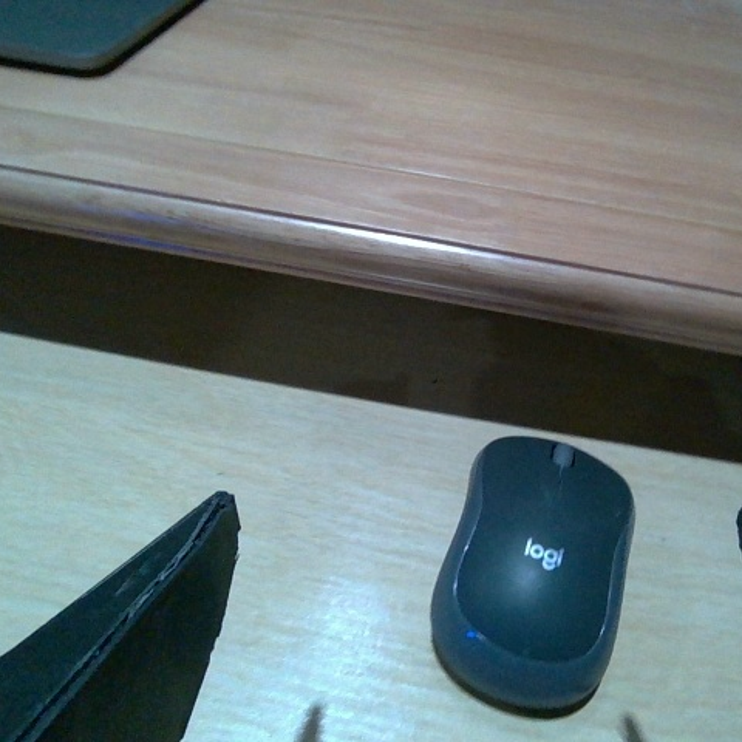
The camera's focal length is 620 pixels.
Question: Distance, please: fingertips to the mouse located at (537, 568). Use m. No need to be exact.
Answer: roughly 0.08 m

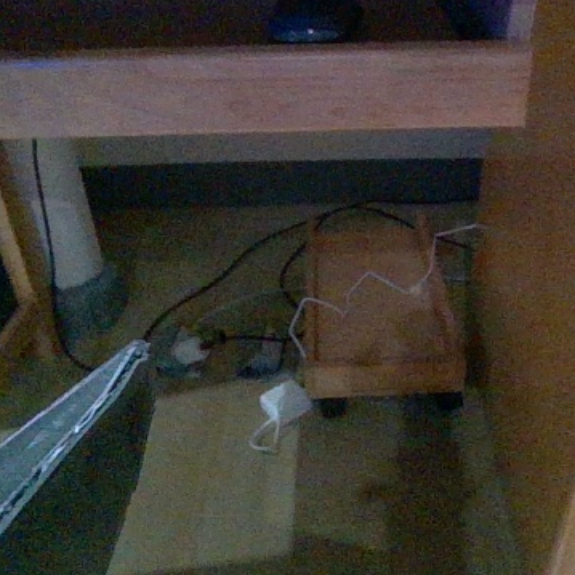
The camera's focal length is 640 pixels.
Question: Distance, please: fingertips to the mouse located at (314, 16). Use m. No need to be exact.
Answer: roughly 0.30 m

